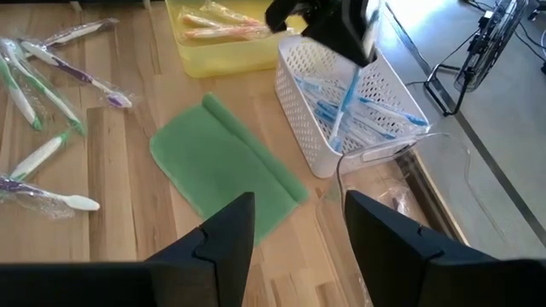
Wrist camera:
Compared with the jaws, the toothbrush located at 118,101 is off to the left.
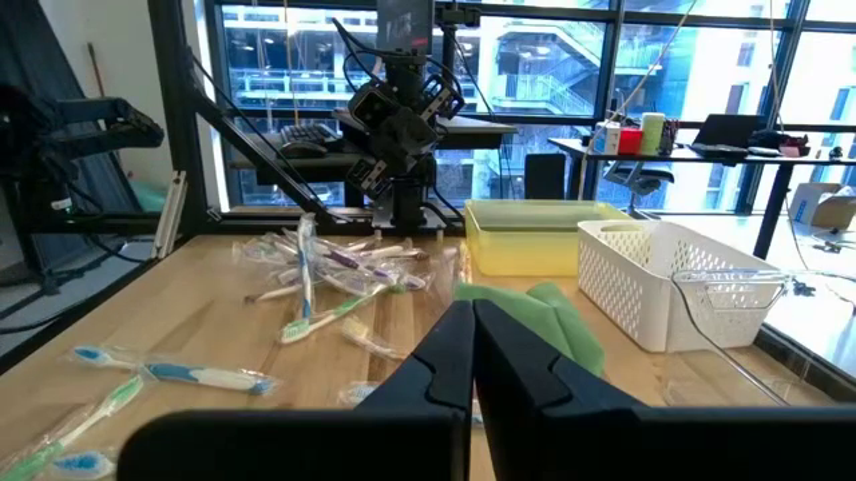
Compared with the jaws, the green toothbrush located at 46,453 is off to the left.
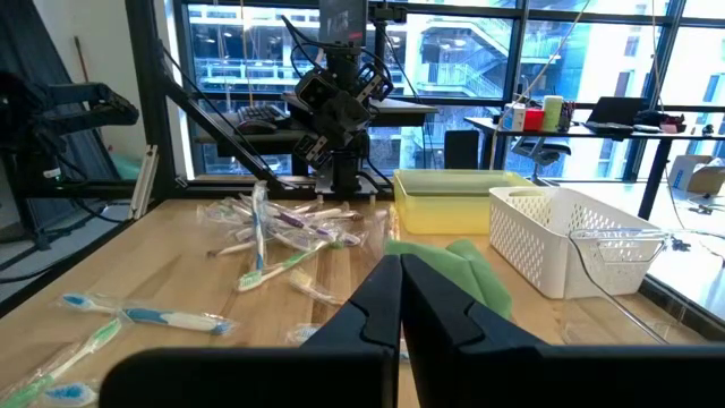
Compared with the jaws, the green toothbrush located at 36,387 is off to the left.
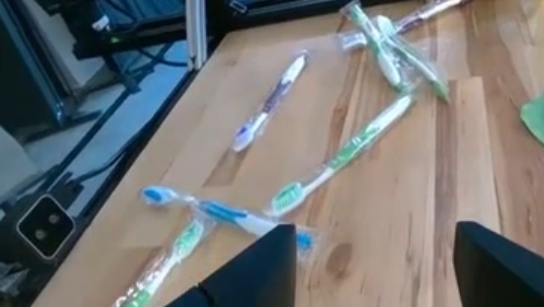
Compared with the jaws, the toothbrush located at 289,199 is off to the left.
